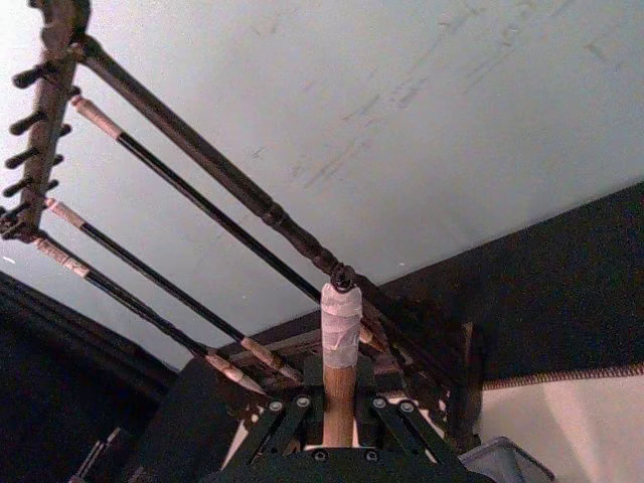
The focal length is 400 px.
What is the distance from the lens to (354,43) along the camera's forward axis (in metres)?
0.300

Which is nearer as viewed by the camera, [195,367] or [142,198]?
[142,198]

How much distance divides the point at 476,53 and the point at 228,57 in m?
0.202

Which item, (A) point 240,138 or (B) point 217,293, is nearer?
(A) point 240,138

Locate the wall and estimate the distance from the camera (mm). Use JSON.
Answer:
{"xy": [453, 101], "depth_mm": 307}

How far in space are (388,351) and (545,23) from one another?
23.3 centimetres

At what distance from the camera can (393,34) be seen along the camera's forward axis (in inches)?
11.28

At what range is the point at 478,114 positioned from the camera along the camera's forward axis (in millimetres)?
308

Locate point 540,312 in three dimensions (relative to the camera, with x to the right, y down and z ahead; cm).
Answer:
(16.5, 5.3, 29.3)

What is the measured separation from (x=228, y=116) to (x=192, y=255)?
279mm

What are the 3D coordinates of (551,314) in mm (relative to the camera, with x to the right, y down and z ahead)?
(168, 53, 285)

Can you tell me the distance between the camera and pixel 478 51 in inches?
10.89

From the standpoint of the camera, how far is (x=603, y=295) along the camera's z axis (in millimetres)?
264

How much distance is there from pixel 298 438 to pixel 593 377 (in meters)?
0.201

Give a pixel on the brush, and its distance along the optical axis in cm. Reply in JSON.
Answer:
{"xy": [341, 333], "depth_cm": 12.9}

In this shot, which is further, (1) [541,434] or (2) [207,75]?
(2) [207,75]

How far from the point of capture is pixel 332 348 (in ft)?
0.438

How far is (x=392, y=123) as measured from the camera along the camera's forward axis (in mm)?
338

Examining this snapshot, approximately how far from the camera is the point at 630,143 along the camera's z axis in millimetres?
287
